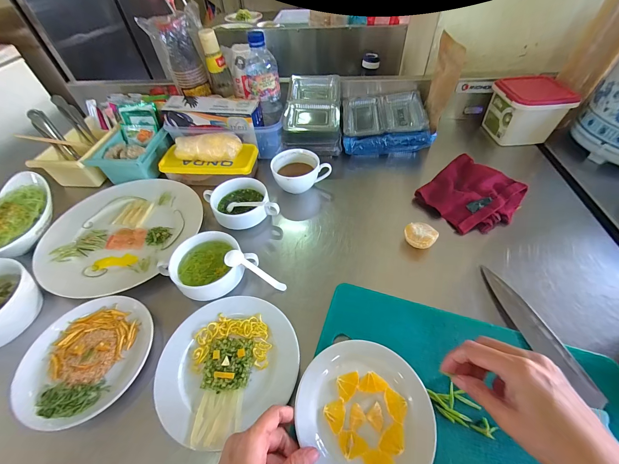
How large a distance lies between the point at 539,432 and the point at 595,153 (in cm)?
61.8

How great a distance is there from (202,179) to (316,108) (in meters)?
0.298

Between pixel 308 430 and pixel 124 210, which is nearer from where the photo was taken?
pixel 308 430

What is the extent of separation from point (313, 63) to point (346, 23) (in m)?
0.501

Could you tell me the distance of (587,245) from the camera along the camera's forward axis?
1.430 feet

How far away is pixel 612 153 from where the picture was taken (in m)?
0.524

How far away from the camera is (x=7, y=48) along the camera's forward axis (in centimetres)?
162.2

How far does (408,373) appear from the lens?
31.1 centimetres

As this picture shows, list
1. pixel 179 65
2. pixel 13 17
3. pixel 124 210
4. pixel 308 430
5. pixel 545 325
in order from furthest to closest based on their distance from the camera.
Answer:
pixel 13 17 > pixel 179 65 > pixel 124 210 > pixel 545 325 > pixel 308 430

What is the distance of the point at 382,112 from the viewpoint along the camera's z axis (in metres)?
0.641

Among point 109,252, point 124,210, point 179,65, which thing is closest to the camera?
point 109,252

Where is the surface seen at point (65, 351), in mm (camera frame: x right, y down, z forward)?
(-328, 160, 362)

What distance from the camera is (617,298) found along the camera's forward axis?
379mm

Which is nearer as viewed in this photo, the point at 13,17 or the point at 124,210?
the point at 124,210

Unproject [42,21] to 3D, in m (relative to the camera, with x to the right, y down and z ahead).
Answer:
(-1.635, -1.290, 1.656)

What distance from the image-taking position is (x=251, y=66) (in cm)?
58.0

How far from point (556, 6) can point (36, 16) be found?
2.558 metres

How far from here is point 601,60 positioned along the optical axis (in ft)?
1.758

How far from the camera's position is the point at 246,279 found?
17.59 inches

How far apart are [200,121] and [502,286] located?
63.8 centimetres

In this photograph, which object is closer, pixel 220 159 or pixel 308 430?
pixel 308 430

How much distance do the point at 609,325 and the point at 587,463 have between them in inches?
10.52

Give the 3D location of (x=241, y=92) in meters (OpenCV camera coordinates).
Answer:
(-0.160, -0.331, 0.639)
